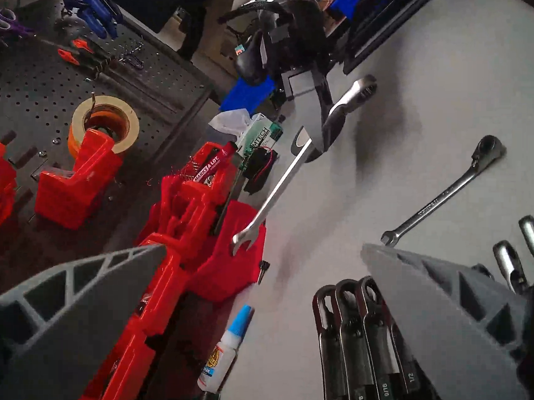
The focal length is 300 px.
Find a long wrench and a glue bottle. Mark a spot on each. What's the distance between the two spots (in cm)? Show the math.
Long wrench: pixel (490, 149), depth ≈ 20.6 cm
Glue bottle: pixel (225, 352), depth ≈ 33.3 cm
Gap in the image plane ≈ 31.1 cm
Depth gap = 33.3 - 20.6 = 12.7 cm
Total distance = sqrt(gap in the image plane^2 + depth gap^2) = sqrt(31.1^2 + 12.7^2) = 33.6 cm
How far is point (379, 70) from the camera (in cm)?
48.7
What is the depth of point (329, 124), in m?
0.31
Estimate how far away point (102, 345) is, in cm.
7.7
